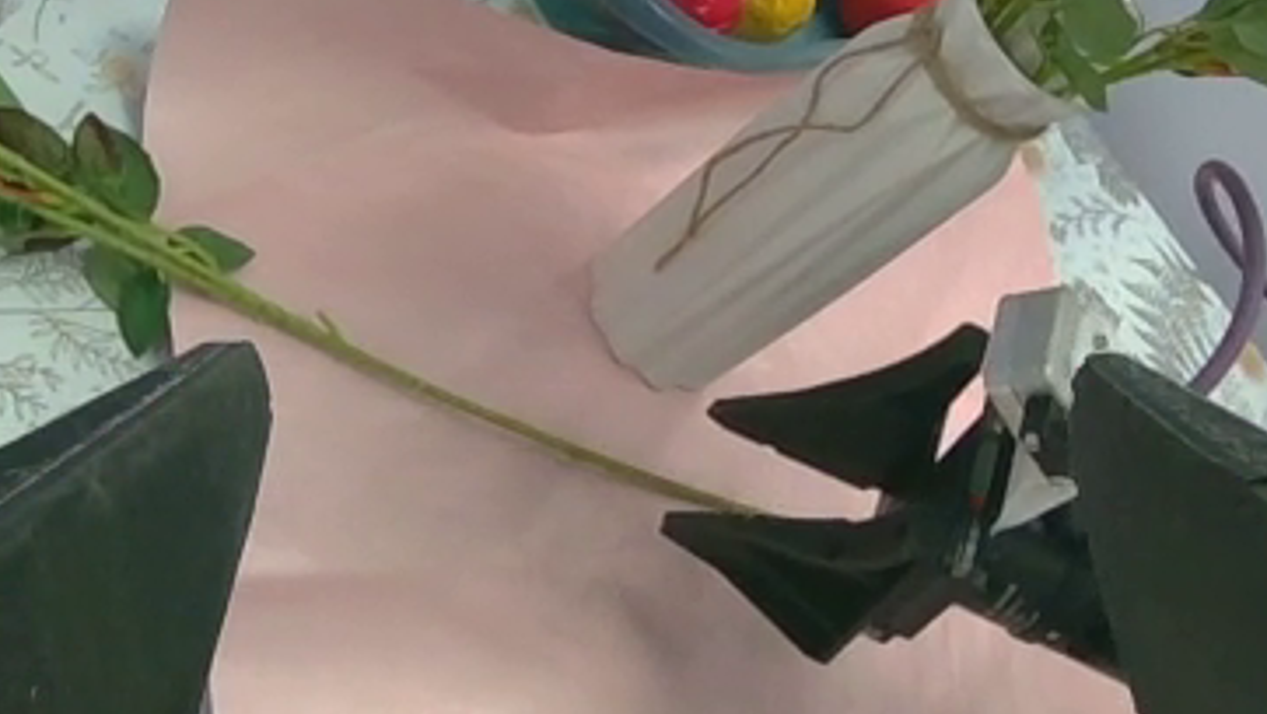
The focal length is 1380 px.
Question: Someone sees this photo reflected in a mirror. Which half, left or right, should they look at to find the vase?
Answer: Left.

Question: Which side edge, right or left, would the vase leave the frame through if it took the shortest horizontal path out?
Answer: Right.

